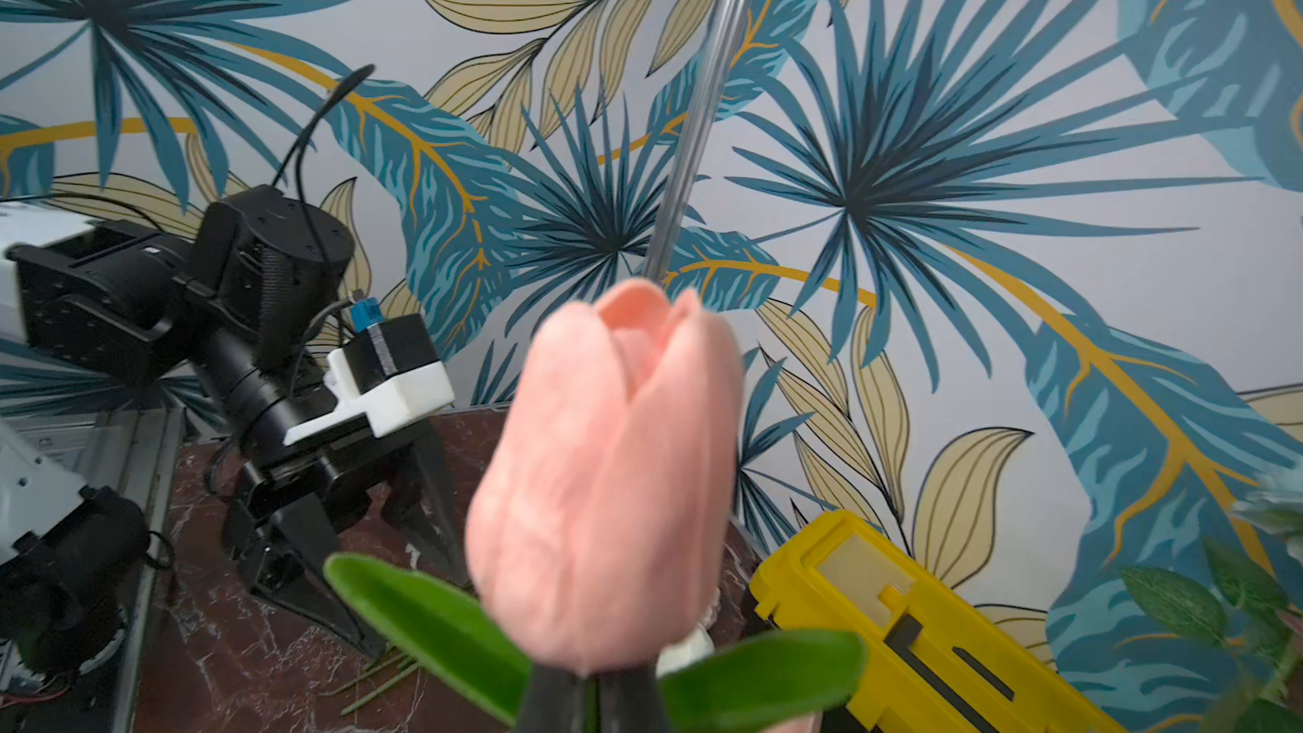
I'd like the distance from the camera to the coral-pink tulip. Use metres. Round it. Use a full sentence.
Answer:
The coral-pink tulip sits 0.06 m from the camera.
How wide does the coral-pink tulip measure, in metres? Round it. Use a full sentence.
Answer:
Measured across, the coral-pink tulip comes to 0.03 m.
